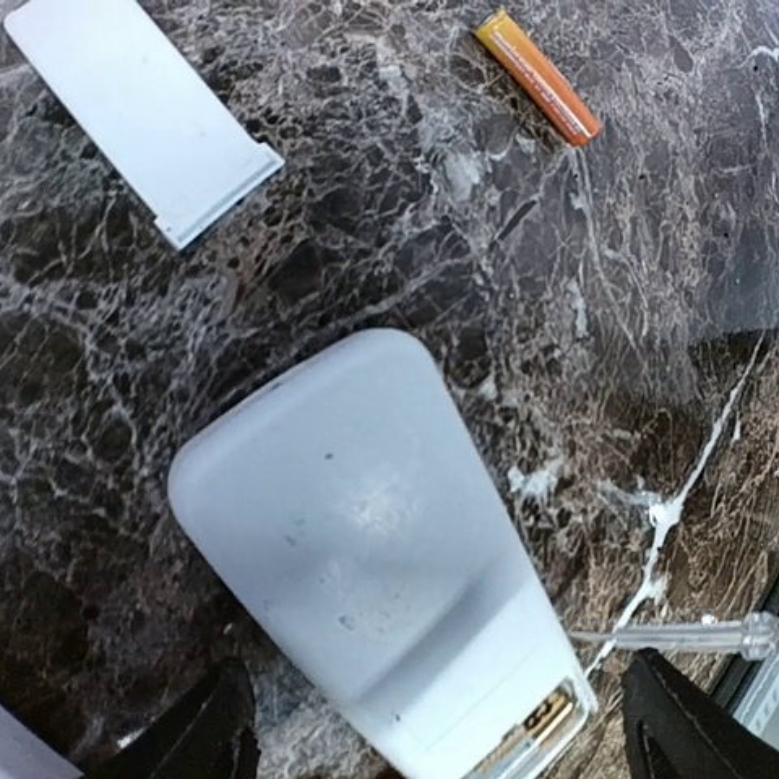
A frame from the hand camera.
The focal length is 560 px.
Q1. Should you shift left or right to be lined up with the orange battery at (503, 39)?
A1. Right for the orange battery at (503, 39).

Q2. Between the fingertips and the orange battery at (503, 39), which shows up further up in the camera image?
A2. The orange battery at (503, 39) is further up in the camera image.

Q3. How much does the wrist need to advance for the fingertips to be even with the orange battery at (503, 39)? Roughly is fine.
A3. I'd say 8 cm.

